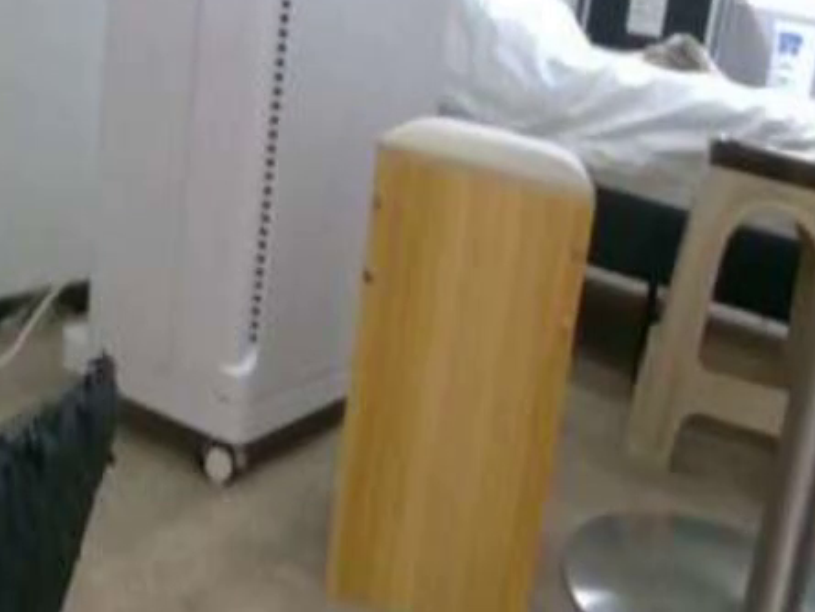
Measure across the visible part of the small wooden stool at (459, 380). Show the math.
Physical size ≈ 23.4 cm
Opposite edges: (354, 365), (564, 395)
Size in the image = √((564 − 354)² + (395 − 365)²) = 212 px
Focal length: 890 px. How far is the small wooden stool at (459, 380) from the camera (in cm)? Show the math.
Distance from the camera = focal length × physical size ÷ size in the image = 890 × 23.4 ÷ 212 = 98.2 cm
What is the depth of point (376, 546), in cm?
102.9
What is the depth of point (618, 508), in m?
1.435
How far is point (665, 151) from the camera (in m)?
2.037
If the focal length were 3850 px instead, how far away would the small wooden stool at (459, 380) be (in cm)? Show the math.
Distance from the camera = focal length × physical size ÷ size in the image = 3850 × 23.4 ÷ 212 = 425.0 cm
